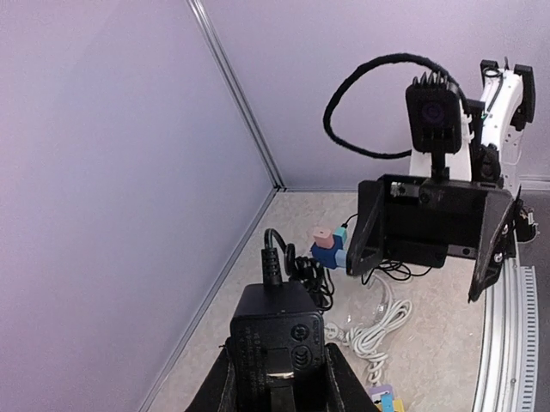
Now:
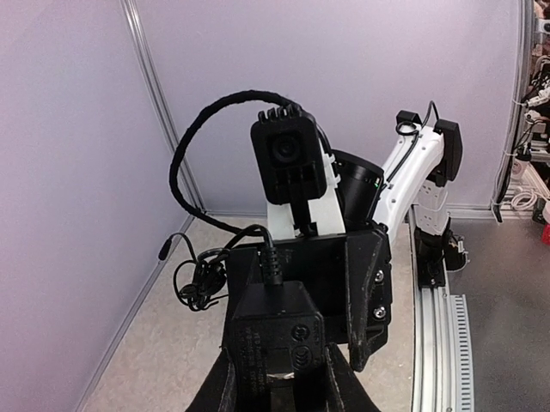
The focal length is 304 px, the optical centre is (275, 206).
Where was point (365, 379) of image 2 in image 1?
[436, 346]
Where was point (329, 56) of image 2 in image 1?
[394, 32]
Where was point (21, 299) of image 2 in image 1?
[111, 275]
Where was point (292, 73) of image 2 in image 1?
[360, 51]
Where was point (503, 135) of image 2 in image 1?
out of view
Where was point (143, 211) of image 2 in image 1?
[226, 190]
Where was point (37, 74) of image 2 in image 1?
[115, 70]
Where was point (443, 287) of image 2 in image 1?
[513, 258]
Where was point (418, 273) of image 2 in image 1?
hidden
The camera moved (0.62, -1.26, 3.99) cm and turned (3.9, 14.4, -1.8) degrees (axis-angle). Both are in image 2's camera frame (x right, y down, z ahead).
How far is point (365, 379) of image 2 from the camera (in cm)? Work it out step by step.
Match in image 1: (436, 346)
Lens distortion: too large to triangulate
Depth by eye ~ 51.7 cm
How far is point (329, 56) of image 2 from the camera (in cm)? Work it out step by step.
Match in image 1: (394, 32)
Lens distortion: too large to triangulate
Depth by eye ~ 67.6 cm
